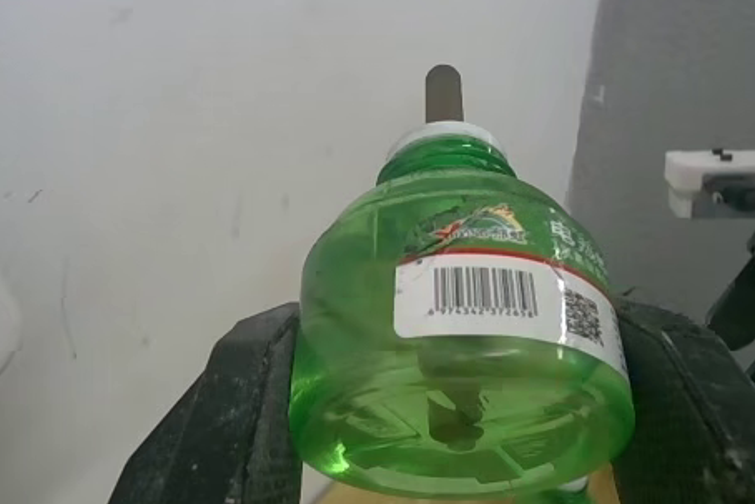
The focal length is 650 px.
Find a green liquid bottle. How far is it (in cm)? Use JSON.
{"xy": [461, 355], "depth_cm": 7.0}
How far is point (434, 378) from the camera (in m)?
0.070
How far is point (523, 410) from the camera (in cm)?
7.6
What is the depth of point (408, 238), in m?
0.080
